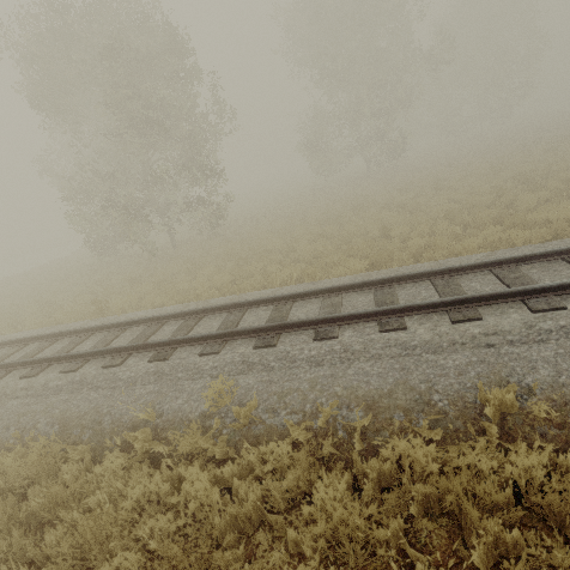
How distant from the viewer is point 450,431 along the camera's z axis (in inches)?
174

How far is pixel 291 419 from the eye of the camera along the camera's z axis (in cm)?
504

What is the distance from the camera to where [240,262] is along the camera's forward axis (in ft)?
50.5

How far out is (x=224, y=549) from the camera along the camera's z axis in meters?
3.81

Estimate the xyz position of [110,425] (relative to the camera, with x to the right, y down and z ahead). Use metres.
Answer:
(-2.78, 2.25, 5.80)

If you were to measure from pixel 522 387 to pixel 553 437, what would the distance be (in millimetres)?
622

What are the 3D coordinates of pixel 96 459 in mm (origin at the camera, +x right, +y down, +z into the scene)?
(-2891, 2678, 5517)

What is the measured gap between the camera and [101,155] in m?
20.9

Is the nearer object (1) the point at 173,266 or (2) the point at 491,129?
(1) the point at 173,266

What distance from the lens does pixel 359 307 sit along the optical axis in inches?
291

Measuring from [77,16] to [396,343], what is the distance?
807 inches

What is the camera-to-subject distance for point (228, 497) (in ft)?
13.5

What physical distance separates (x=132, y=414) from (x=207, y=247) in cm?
1506

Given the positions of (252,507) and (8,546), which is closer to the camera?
(252,507)

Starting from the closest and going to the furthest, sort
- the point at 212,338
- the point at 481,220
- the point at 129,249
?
1. the point at 212,338
2. the point at 481,220
3. the point at 129,249

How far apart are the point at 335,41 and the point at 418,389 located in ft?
97.2

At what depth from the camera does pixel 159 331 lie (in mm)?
8741

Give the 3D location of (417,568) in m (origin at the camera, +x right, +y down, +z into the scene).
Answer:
(1.11, 2.38, 3.04)

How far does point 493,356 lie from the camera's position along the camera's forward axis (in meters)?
5.17

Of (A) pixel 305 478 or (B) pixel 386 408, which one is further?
(B) pixel 386 408

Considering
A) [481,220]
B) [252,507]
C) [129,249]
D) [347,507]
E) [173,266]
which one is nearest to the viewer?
[347,507]

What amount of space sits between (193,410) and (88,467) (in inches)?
67.1

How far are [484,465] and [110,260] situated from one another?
2479 cm
